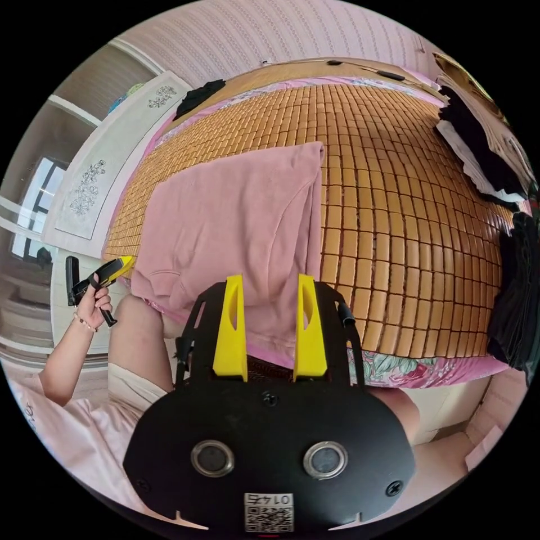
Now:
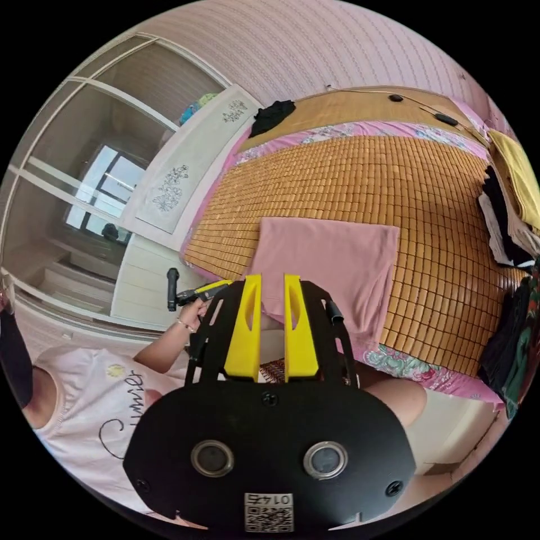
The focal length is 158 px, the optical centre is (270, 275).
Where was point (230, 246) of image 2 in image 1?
[131, 236]
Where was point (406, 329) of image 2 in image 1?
[364, 309]
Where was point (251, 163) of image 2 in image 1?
[166, 143]
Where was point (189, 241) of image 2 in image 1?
[106, 244]
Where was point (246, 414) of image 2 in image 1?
on the gripper
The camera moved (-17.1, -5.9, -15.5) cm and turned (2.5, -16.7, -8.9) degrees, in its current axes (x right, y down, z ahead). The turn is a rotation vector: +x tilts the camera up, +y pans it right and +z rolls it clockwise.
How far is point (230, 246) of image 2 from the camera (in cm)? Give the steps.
Same point in image 1: (131, 236)
Lens distortion: too large to triangulate
Depth by eye ≈ 80.5 cm
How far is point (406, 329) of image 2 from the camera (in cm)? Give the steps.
Same point in image 1: (364, 309)
Lens distortion: too large to triangulate
Depth by eye ≈ 29.6 cm
